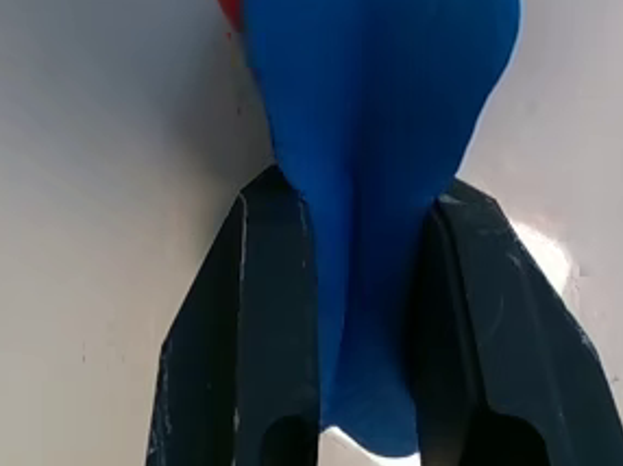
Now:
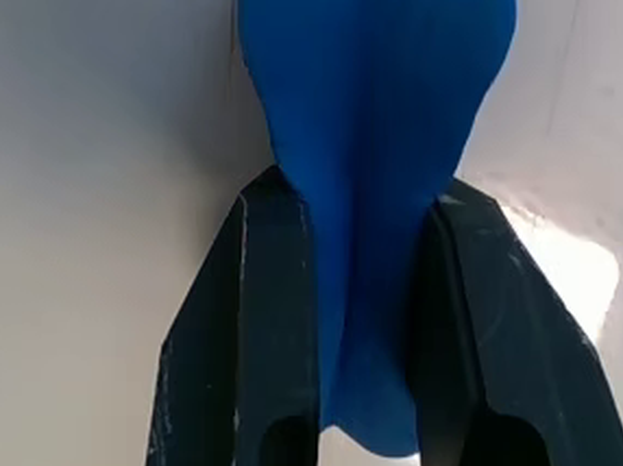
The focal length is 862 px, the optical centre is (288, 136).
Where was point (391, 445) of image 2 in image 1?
on the gripper
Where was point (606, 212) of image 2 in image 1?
[539, 93]
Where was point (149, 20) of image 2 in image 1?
out of view
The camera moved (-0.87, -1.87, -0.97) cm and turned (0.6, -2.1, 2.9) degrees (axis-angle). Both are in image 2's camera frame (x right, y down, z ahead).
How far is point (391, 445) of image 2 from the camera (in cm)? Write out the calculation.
Same point in image 1: it moves with the camera, so can't triangulate
Estimated depth: about 12.1 cm
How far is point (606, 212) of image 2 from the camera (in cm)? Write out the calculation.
Same point in image 1: (539, 93)
Lens distortion: small
With the camera's turn undone = (539, 93) rotated by (-0.6, 2.1, -2.9) degrees = (571, 88)
Parallax in y = 88 - 212 = -124 px
Pixels from centre = 88 - 136 = -48 px
Depth = (focal length * move down - pixels from centre * move ahead) / parallax = (862 * (-1.87) - (-48) * (-0.97)) / (-124) = (-1611.94 - 46.56) / (-124) = -1658.5 / (-124) = 13.4 cm
